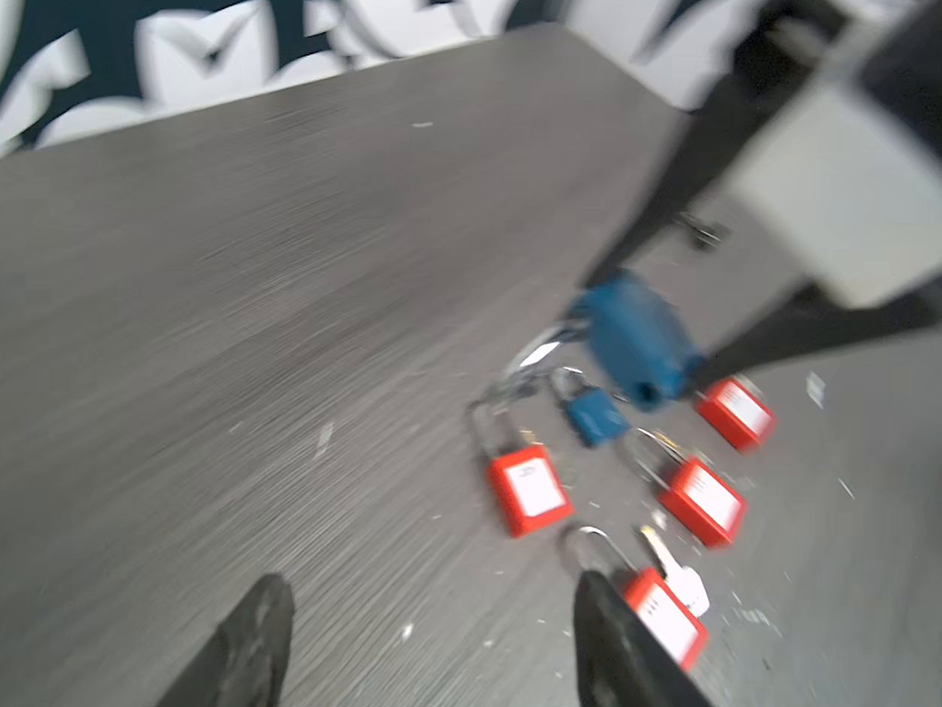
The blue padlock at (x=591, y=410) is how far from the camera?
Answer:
37.8 centimetres
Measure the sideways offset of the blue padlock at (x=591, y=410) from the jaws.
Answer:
12.7 centimetres right
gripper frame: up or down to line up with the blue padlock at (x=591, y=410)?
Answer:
down
